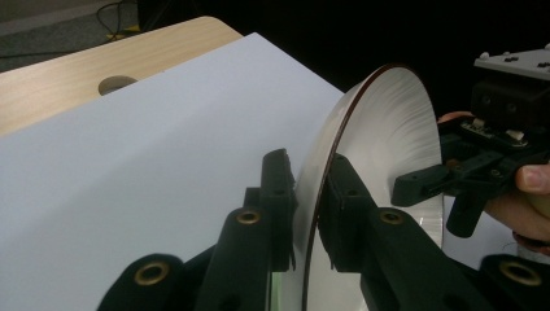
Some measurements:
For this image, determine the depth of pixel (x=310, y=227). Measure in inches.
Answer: That's 3.3 inches.
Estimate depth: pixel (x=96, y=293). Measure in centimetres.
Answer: It's about 20.4 centimetres away.
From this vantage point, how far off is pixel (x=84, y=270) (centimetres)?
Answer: Approximately 21.0 centimetres.
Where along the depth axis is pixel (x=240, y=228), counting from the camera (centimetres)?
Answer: 6.8 centimetres, roughly.
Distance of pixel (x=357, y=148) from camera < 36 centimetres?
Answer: yes
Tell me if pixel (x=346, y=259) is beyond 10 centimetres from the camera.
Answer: no
